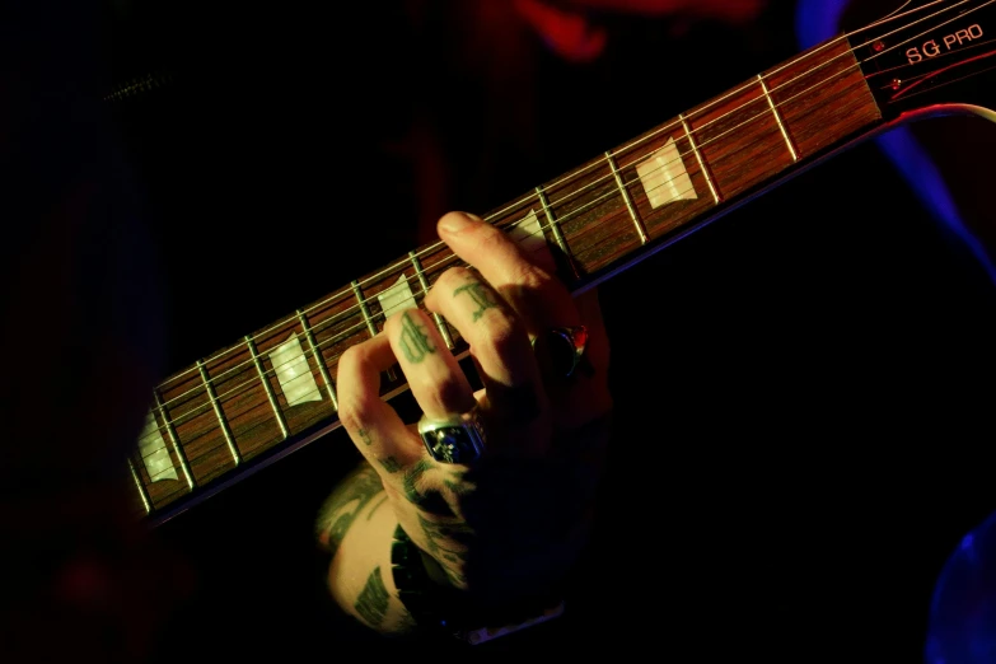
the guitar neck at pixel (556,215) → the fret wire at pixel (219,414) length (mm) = 151
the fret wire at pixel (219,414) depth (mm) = 278
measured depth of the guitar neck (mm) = 256
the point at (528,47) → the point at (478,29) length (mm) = 28
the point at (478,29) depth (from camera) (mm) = 375
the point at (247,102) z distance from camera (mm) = 363
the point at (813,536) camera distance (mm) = 371
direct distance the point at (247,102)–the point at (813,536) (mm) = 369
